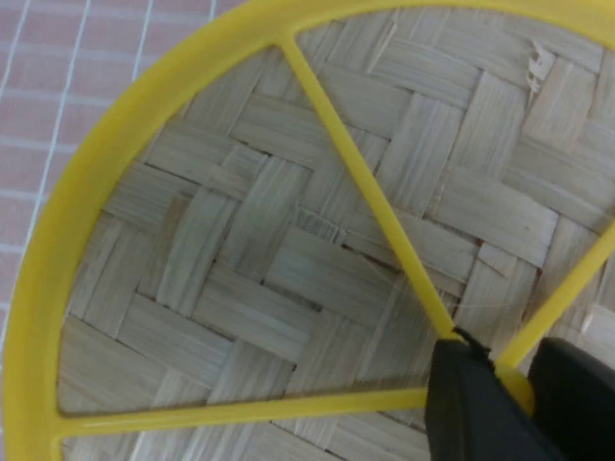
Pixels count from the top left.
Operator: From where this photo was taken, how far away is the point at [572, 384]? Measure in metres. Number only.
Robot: 0.101
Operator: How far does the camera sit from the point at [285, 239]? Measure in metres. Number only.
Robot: 0.137
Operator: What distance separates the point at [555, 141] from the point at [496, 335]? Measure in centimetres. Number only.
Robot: 5.0
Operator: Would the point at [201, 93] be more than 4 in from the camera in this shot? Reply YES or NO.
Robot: YES.
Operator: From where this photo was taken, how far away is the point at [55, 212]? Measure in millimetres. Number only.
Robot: 144
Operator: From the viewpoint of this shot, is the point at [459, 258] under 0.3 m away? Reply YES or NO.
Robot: YES.
